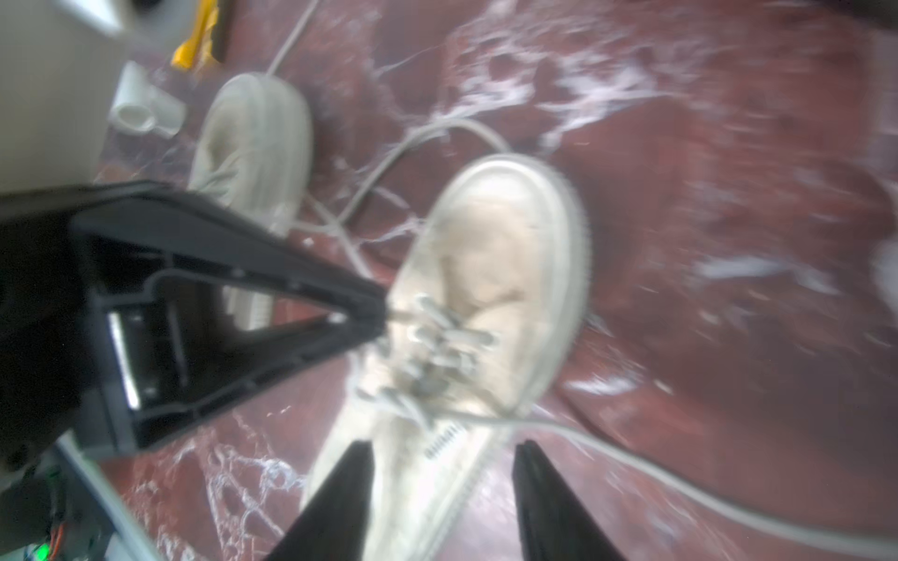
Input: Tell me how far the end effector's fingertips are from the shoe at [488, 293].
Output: 9.2 cm
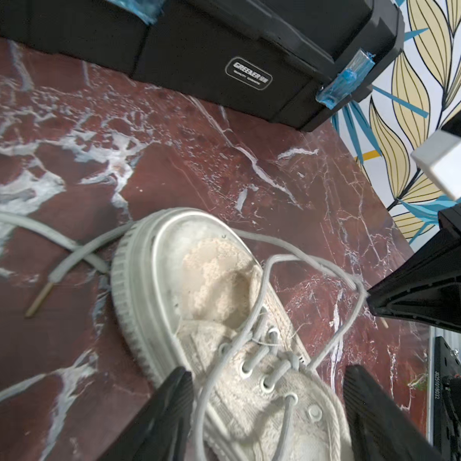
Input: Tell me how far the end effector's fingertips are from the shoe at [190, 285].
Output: 7.8 cm
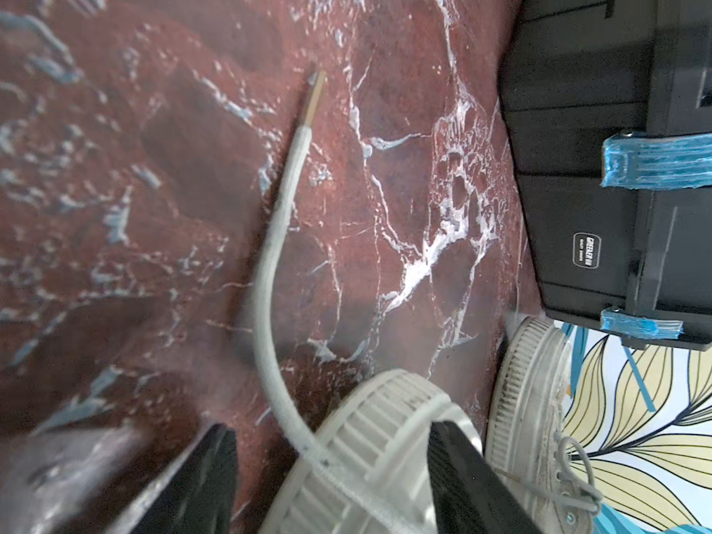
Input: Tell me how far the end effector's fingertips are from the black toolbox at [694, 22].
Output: 27.4 cm
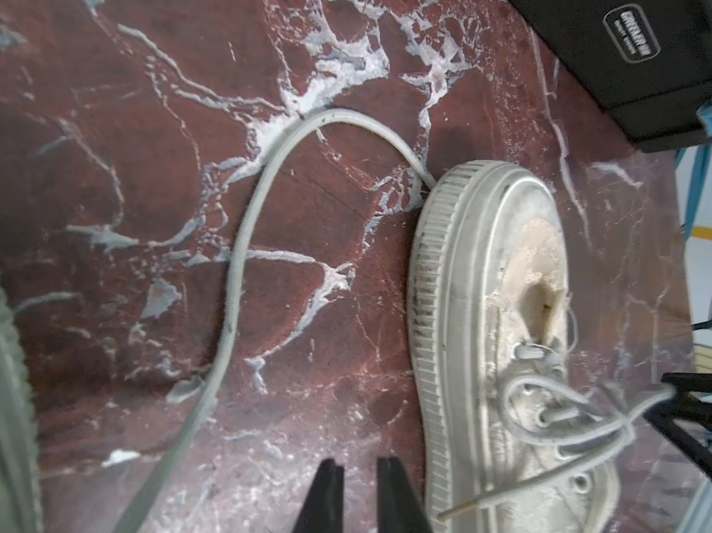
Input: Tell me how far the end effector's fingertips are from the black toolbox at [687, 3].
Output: 32.7 cm
